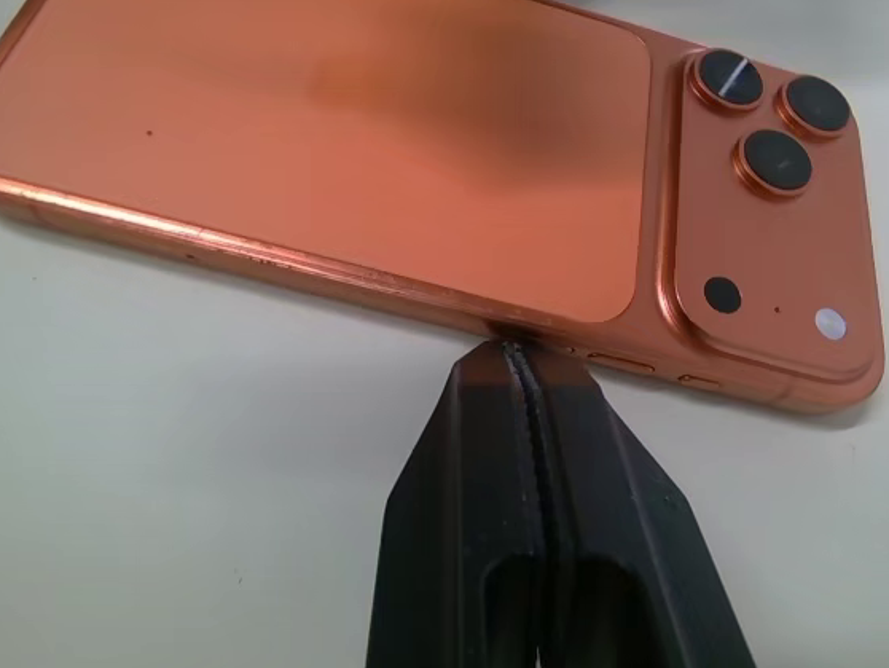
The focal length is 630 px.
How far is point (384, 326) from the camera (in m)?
0.103
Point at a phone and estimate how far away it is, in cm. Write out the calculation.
Location: (338, 118)
Edges: (5, 34), (873, 254)
Size in the image = √((873 - 5)² + (254 - 34)²) = 895 px
True size ≈ 14.9 cm
Distance = focal length × true size / size in the image = 630 × 14.9 / 895 = 10.5 cm
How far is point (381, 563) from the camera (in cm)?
6.0
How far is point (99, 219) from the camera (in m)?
0.088
